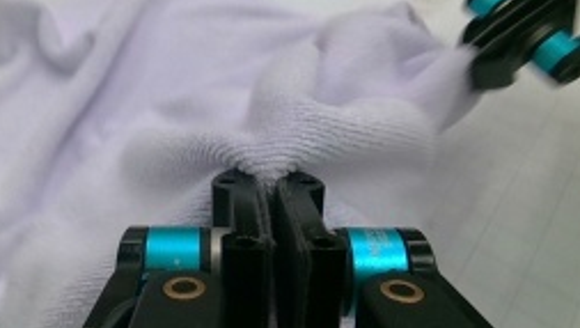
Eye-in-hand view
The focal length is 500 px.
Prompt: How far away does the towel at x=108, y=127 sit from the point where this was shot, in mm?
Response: 278 millimeters

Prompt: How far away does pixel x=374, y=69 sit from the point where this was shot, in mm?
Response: 186 millimeters

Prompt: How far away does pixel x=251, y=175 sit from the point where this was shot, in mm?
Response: 123 millimeters

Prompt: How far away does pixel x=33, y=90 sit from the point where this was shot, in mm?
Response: 295 millimeters

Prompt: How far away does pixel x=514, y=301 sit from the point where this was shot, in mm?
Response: 239 millimeters

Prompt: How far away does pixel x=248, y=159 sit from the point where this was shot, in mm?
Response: 129 millimeters

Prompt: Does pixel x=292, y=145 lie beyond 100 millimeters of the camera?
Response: yep

